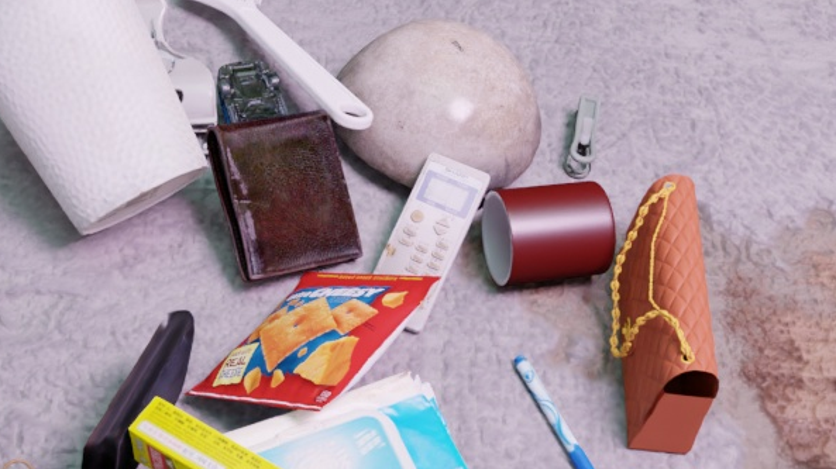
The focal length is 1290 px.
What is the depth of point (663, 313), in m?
0.90
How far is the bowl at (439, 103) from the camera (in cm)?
105.7
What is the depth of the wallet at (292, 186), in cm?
96.8
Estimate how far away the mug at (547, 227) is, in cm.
100.1
